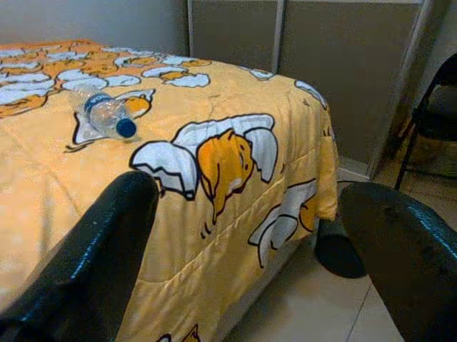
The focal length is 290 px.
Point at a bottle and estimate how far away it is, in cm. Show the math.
Pixel: (107, 114)
Opposite edges: (91, 125), (116, 100)
Size in the image = √((116 - 91)² + (125 - 100)²) = 35 px
Real size ≈ 5.8 cm
Depth = focal length · real size / size in the image = 290 · 5.8 / 35 = 48.1 cm
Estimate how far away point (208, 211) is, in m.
0.47
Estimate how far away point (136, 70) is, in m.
0.86
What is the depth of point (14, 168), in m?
0.39
